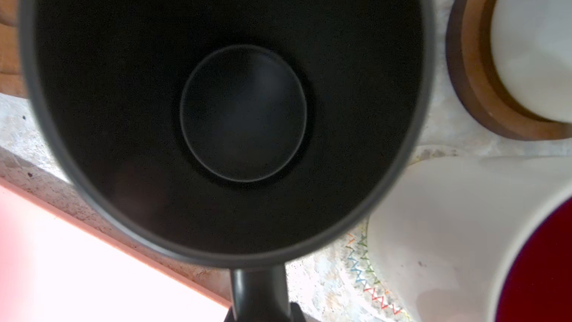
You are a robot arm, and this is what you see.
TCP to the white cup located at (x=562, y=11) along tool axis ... 5.9 cm
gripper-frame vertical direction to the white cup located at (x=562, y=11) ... up
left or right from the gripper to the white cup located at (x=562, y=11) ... right
